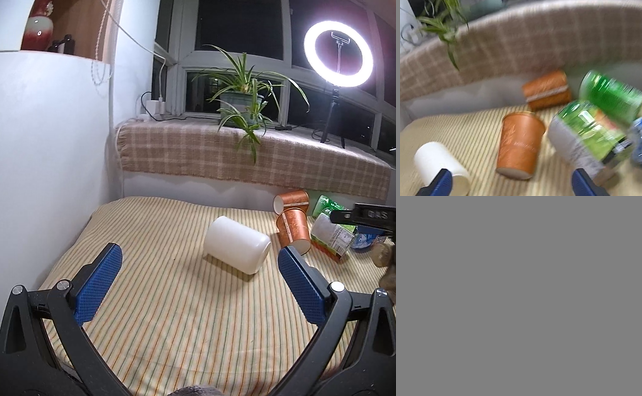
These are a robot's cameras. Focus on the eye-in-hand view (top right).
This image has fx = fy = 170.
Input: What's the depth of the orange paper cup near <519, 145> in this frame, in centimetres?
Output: Close to 21.4 centimetres.
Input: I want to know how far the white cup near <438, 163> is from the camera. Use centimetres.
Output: Estimated at 20.3 centimetres.
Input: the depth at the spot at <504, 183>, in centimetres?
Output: It's about 22.8 centimetres away.
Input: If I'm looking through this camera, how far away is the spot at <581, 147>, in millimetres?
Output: Its depth is about 169 millimetres.
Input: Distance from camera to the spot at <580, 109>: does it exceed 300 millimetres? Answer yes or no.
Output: no
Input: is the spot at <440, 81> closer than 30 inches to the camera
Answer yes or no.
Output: yes
